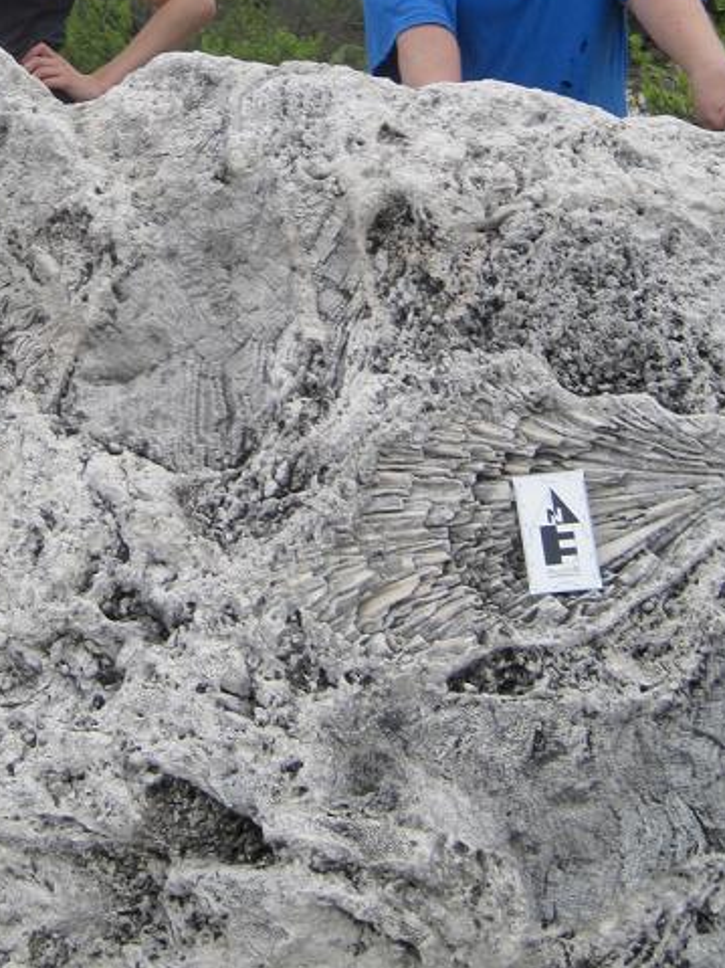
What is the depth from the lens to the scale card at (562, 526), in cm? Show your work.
Edges: (547, 472), (567, 595)
Actual size parallel to the image plane: about 18.3 cm
Size in pixels = sqrt((567 - 547)^2 + (595 - 472)^2) = 125 px
Focal length: about 1660 px
Depth = focal length * actual size / size in pixels = 1660 * 18.3 / 125 = 243.0 cm
